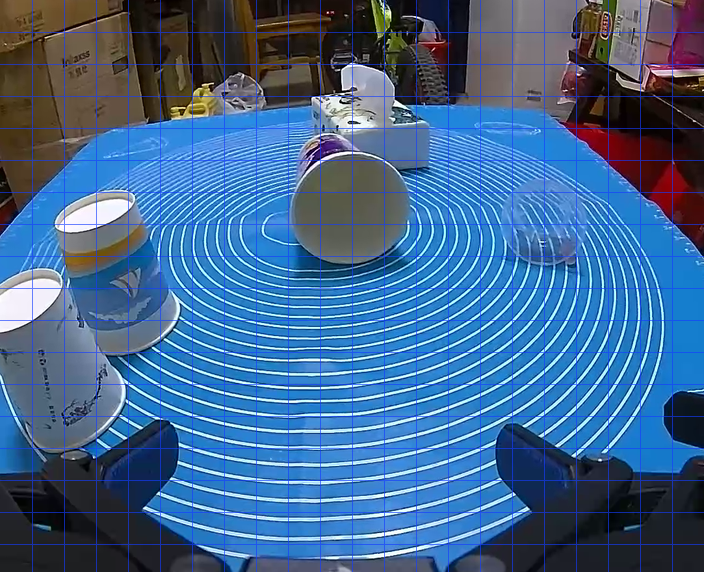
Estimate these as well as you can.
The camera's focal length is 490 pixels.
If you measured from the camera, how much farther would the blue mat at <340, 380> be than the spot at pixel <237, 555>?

I'd say 8.1 cm.

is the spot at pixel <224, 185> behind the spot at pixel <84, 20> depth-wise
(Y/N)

N.

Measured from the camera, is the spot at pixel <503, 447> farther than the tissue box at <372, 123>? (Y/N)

N.

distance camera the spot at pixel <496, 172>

47.7 cm from the camera.

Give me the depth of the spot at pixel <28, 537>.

5.3 cm.

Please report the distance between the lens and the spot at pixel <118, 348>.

Somewhere near 26.8 cm.

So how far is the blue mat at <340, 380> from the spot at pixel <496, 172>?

Approximately 31.9 cm.

